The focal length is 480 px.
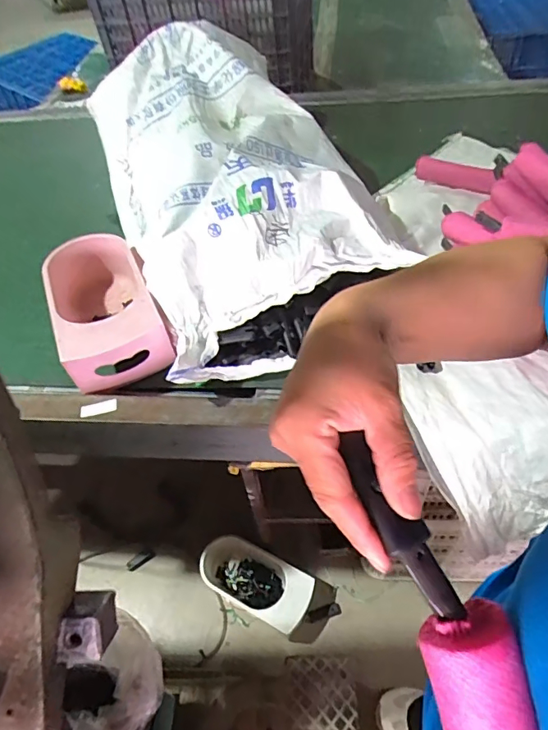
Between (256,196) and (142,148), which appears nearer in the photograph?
(256,196)

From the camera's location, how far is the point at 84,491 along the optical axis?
1422 mm

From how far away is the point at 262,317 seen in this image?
71.5 centimetres

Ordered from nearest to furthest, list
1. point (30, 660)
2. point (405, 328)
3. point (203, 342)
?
1. point (30, 660)
2. point (405, 328)
3. point (203, 342)

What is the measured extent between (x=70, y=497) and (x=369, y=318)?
1.38m

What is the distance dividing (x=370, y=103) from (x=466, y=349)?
5.127 feet

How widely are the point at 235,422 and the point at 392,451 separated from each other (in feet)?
1.39

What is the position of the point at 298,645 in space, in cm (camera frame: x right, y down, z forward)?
(6.0, 69.0, 117.6)

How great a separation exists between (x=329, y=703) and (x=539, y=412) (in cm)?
79.1

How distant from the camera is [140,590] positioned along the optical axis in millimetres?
1292

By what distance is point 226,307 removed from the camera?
0.70 m

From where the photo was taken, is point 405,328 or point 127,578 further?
point 127,578

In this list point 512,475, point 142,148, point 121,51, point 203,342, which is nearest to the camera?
point 512,475

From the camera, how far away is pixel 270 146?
838 mm

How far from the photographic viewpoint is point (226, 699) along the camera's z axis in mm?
996

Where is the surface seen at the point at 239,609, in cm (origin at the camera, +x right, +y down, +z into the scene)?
(-8.7, 62.3, 121.9)

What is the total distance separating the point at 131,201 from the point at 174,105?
19.9cm

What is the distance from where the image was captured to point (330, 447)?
235mm

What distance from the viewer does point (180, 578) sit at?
1.31m

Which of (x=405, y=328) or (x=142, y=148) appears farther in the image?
(x=142, y=148)

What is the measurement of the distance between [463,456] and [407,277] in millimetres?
350

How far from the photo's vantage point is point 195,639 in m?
1.22

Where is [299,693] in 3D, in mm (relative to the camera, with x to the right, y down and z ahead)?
(55, 695, 1011)
